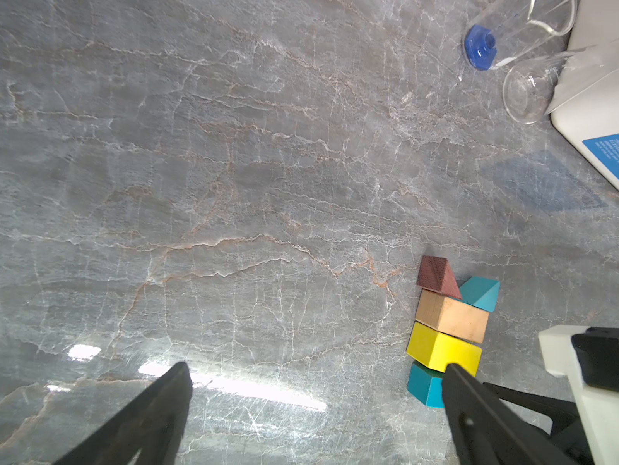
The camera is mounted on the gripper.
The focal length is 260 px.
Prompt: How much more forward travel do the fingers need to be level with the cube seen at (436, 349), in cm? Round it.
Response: 9 cm

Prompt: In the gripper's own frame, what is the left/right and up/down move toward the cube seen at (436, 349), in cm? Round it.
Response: right by 11 cm and down by 10 cm

